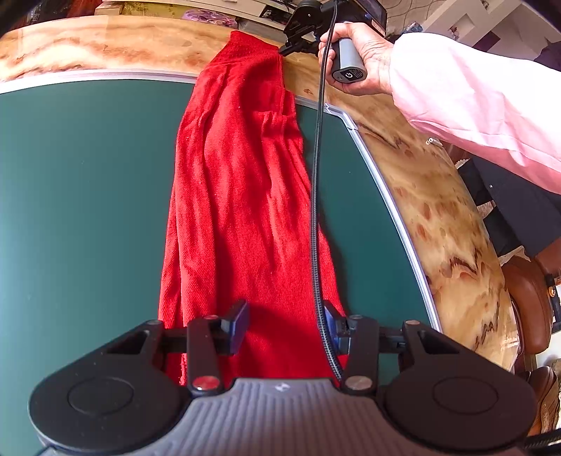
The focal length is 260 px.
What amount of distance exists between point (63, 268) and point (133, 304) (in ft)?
0.173

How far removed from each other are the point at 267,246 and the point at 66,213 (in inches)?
5.91

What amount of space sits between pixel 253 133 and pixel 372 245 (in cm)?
16.7

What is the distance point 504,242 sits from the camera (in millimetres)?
547

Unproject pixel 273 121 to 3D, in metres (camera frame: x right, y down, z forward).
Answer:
(-0.011, -0.128, 0.261)

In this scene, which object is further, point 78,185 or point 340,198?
point 340,198

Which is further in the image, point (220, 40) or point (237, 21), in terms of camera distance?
point (237, 21)

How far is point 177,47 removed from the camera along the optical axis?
11.18 inches

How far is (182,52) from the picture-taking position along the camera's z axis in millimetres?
282

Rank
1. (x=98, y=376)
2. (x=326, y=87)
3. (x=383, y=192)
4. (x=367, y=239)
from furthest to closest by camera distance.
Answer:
(x=326, y=87) > (x=383, y=192) > (x=367, y=239) > (x=98, y=376)

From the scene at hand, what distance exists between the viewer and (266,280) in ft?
0.589

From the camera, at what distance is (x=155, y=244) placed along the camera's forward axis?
0.155m

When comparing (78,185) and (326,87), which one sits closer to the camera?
(78,185)

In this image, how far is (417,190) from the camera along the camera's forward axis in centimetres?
41.4

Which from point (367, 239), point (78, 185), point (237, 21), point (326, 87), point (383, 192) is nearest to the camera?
point (78, 185)

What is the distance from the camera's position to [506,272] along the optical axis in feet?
2.751

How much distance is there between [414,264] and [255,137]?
0.232m

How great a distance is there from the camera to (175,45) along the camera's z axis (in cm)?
28.4

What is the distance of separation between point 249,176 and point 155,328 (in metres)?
0.154

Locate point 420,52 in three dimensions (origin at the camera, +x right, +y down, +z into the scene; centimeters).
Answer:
(12.5, -17.1, 16.6)

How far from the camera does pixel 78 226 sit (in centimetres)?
13.1

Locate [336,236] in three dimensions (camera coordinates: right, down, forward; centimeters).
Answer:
(5.0, -0.4, 24.0)

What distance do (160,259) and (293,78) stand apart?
38.0 cm
